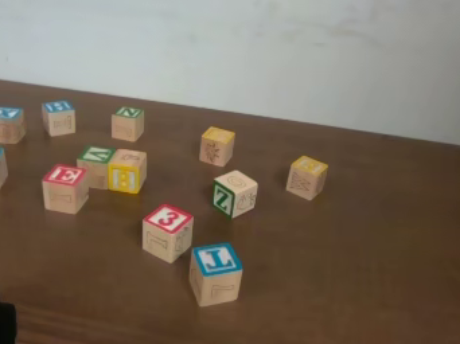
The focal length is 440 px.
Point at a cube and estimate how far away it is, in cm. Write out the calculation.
Position in the image: (215, 264)
Edges: (210, 245), (220, 303)
Size in the image = √((220 − 210)² + (303 − 245)²) = 59 px
Actual size ≈ 4.2 cm
Distance from the camera = focal length × actual size / size in the image = 440 × 4.2 / 59 = 31.3 cm
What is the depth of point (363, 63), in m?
0.580
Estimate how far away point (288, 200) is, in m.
0.448
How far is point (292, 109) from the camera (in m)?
0.622
